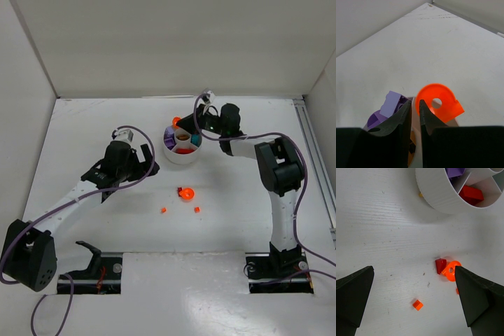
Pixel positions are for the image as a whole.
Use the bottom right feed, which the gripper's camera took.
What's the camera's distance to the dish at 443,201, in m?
0.220 meters.

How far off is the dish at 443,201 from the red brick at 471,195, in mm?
48 millimeters.

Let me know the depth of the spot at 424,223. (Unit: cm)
27.9 centimeters.

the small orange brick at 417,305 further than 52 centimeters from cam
No.

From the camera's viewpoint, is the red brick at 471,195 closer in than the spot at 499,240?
Yes.

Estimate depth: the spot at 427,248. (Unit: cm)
28.7 centimeters.

